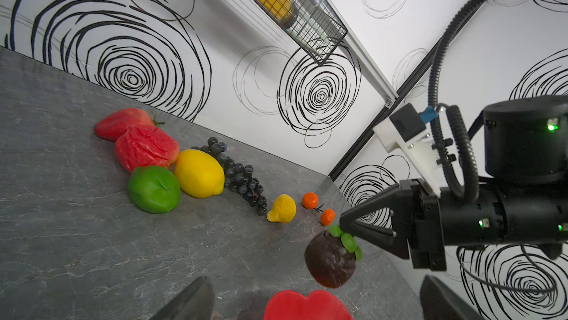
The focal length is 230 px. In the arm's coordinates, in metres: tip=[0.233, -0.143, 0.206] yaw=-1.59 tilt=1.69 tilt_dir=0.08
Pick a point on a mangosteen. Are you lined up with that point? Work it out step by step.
Mangosteen: pixel (329, 263)
Going straight down, the gripper lands: below the picture
Offset right in the picture ≈ 0.079 m
Offset up in the picture ≈ 0.135 m
Picture right, in the arm's axes = (cos(yaw), sin(yaw)) = (cos(-1.59), sin(-1.59)) = (-0.019, -1.000)
Picture up, in the arm's axes = (-sin(yaw), cos(yaw)) = (1.000, -0.019)
Move = offset right · picture right + offset up · picture up = 0.079 · (-0.019, -1.000) + 0.135 · (1.000, -0.019) = (0.133, -0.082) m
Goal = tip + move = (0.233, -0.143) + (0.133, -0.082) = (0.366, -0.225) m
Distance to move = √(0.133² + (-0.082)²) = 0.156 m
Lined up (within 0.02 m)? 0.156 ≥ 0.02, so no
